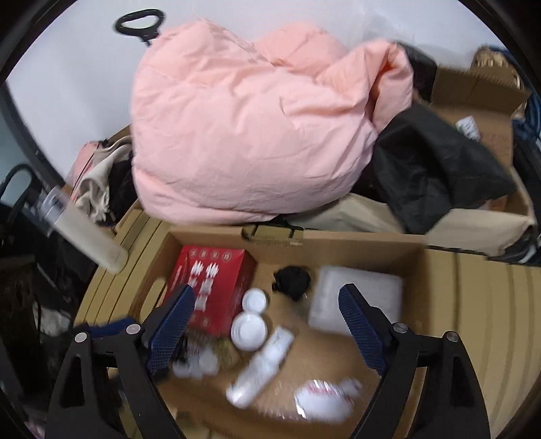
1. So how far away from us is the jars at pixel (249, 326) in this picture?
20.4 centimetres from the camera.
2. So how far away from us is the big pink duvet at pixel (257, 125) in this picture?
18.6 centimetres from the camera.
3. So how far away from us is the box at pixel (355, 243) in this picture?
17.5 centimetres from the camera.
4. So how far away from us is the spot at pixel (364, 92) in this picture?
18.1 centimetres from the camera.
